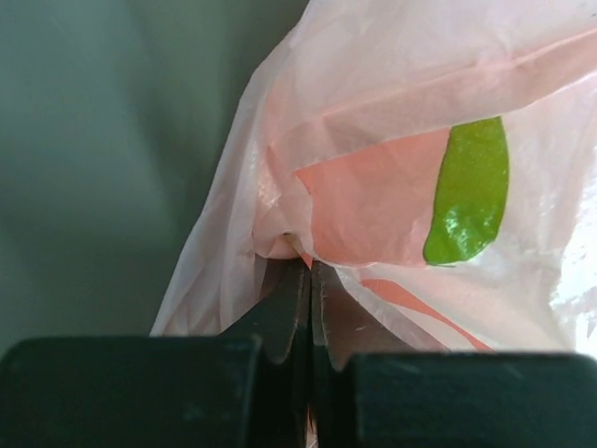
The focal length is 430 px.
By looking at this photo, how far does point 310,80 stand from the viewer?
135 mm

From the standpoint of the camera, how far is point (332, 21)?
13.4 centimetres

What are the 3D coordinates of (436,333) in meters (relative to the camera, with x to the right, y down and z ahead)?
(0.054, 0.043, 0.167)

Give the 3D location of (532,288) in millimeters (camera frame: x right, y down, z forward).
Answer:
(96, 27, 172)

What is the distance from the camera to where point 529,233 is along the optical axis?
0.164 m

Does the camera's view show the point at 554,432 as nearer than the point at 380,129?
Yes

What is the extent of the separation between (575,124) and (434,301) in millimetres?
89

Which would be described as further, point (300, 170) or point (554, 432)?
point (300, 170)

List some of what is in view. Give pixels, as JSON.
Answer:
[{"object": "film", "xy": [411, 110]}]

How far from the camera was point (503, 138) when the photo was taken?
0.508 feet

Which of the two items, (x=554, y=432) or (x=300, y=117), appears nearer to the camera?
(x=554, y=432)

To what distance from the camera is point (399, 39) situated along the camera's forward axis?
140mm

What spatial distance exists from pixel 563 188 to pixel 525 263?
0.108 feet

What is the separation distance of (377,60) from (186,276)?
9.4 centimetres

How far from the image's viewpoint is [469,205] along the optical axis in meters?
0.156

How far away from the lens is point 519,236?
0.537ft

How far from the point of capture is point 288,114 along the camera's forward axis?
135 millimetres
